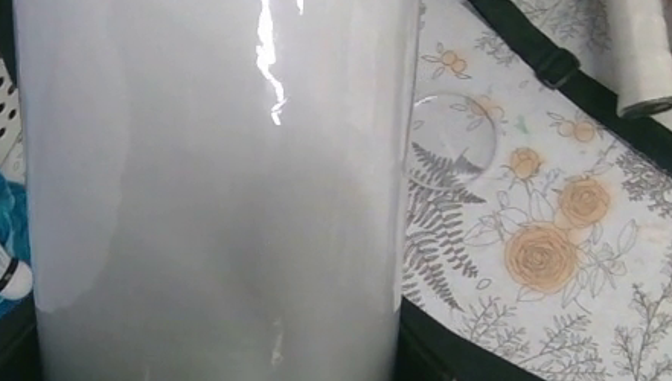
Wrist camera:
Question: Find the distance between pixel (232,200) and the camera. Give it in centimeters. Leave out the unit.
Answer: 8.1

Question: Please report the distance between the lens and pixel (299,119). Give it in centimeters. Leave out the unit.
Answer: 8.1

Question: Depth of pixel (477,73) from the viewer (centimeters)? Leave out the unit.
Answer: 43.0

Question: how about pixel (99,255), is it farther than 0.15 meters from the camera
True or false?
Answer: false

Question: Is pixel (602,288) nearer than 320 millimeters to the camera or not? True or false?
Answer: false

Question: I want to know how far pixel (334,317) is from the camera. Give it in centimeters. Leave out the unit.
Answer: 9.2

